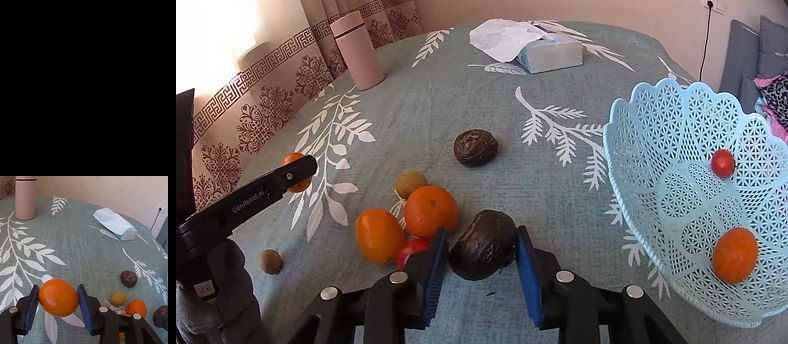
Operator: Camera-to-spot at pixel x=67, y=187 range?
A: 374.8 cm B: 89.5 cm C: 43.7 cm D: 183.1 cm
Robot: B: 89.5 cm
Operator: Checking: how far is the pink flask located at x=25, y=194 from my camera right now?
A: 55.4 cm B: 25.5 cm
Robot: B: 25.5 cm
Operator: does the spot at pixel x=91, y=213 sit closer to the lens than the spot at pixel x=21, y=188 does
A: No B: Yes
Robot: A: No
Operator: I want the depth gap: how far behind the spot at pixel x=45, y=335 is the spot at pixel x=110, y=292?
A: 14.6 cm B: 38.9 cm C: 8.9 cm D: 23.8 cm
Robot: C: 8.9 cm
